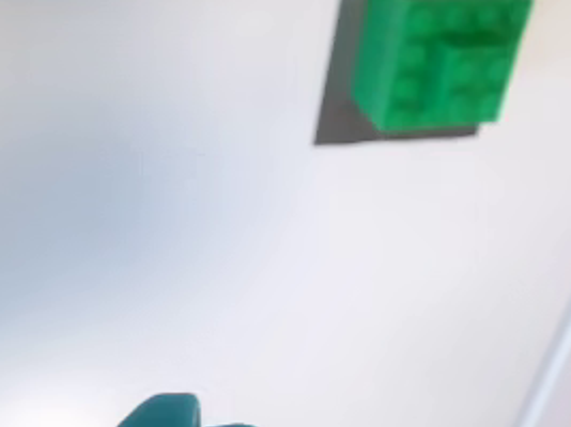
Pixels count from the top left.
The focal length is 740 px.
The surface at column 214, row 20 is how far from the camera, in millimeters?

164 mm

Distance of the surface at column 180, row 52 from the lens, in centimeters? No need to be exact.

17 cm

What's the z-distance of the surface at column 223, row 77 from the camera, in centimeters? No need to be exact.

17 cm

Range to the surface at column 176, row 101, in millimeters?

172 mm

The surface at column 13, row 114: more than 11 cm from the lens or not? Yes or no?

yes

